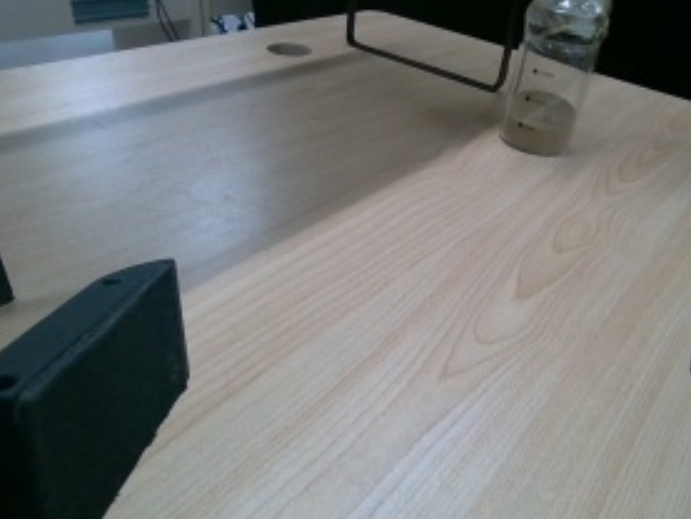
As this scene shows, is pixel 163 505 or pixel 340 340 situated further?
pixel 340 340

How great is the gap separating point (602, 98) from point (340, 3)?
105.2 cm

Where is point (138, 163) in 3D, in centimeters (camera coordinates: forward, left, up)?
(43.2, 16.0, 7.5)

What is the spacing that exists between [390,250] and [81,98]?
1.193 ft

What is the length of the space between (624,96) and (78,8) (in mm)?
1371

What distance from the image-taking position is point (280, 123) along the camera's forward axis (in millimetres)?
518

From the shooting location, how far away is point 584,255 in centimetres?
36.8

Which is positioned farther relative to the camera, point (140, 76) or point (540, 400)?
point (140, 76)

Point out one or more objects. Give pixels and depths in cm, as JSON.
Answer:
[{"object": "jar", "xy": [555, 66], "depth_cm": 47.1}]

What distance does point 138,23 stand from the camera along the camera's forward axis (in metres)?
1.557

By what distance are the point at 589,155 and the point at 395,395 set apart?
1.215 feet

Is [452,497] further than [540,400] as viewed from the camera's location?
No

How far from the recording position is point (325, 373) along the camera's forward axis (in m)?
0.269

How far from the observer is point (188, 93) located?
0.563 metres

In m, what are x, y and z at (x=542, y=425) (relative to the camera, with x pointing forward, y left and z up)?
(0.250, -0.092, -0.078)

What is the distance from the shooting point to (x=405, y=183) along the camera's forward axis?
0.436 meters

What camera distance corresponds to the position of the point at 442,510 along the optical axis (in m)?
0.214

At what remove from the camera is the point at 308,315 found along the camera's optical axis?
302mm
